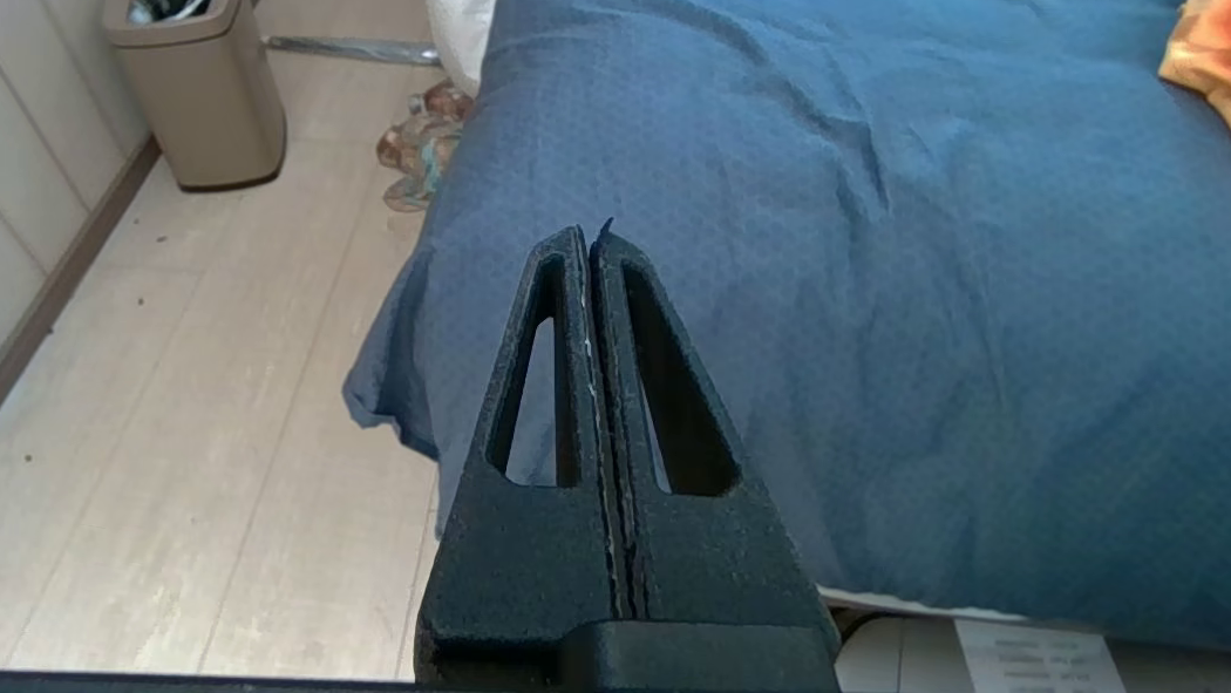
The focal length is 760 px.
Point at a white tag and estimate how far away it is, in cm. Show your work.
Position in the image: (1020, 659)
Edges: (964, 656), (1109, 656)
Apparent size = 1109 - 964 = 145 px
Physical size ≈ 10.5 cm
Depth = focal length * physical size / apparent size = 760 * 10.5 / 145 = 55.0 cm
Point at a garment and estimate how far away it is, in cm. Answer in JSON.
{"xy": [1214, 63], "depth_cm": 39.6}
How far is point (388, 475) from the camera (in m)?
0.968
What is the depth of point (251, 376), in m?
1.060
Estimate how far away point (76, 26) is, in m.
1.135
